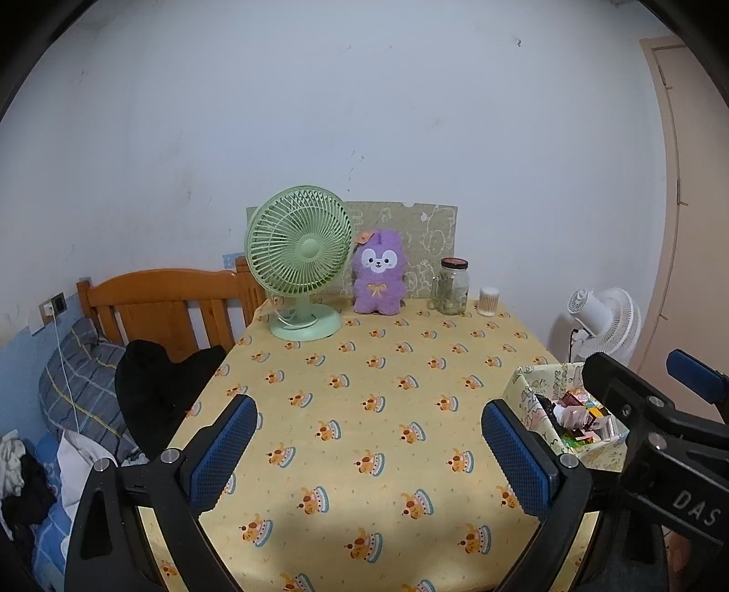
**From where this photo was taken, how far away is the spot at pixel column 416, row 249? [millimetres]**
773 mm.

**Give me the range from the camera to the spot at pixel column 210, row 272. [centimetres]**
75.6 cm.

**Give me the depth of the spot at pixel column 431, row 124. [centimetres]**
61.7 cm.

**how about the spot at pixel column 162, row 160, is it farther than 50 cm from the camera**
Yes.

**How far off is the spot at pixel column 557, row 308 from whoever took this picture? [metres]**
0.849 m.

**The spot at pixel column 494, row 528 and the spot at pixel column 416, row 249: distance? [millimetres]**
697 mm.

